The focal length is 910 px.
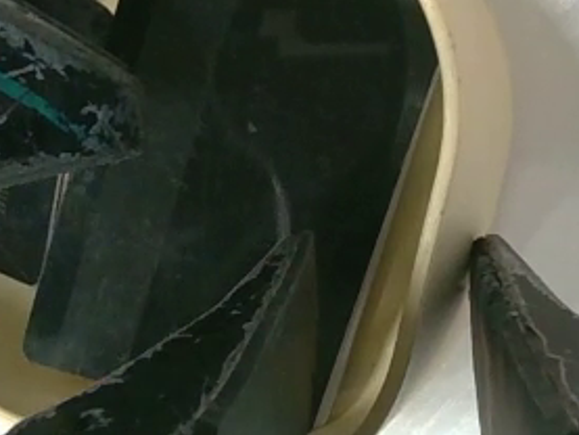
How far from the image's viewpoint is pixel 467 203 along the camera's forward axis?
0.449 ft

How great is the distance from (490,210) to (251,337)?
0.215 feet

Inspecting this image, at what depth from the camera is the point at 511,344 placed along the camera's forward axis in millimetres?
97

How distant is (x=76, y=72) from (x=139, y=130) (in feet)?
0.05

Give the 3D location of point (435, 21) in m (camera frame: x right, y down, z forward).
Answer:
(0.021, -0.027, 0.123)

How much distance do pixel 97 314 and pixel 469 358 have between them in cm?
7.0

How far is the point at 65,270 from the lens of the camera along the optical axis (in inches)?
6.97

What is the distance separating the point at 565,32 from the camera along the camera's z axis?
0.506 ft

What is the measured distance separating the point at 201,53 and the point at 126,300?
4.8 centimetres

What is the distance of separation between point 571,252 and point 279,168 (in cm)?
5.4

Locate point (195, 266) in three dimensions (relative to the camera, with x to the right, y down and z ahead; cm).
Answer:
(-1.6, 0.9, 16.6)

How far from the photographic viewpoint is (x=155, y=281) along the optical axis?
17.0 centimetres

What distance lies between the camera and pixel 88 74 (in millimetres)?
129

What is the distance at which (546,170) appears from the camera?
159mm

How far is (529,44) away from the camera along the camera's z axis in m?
0.16

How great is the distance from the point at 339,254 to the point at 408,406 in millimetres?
40

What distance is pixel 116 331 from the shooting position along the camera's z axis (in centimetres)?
17.4

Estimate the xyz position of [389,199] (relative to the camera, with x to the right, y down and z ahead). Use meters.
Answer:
(0.017, -0.003, 0.153)
